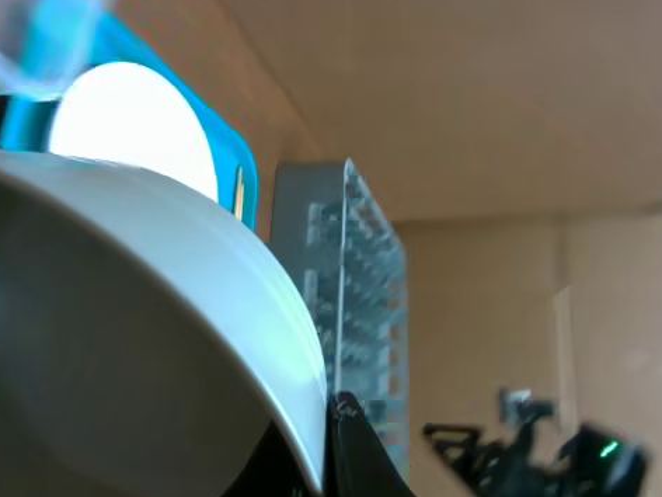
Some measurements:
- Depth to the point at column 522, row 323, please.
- 109.6 cm
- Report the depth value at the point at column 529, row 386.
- 105.6 cm
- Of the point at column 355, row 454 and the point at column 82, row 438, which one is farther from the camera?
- the point at column 82, row 438
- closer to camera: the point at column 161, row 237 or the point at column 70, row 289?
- the point at column 161, row 237
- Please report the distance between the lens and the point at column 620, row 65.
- 61.1 cm
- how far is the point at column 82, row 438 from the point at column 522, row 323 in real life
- 111.6 cm
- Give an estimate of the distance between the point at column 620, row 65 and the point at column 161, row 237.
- 72.3 cm
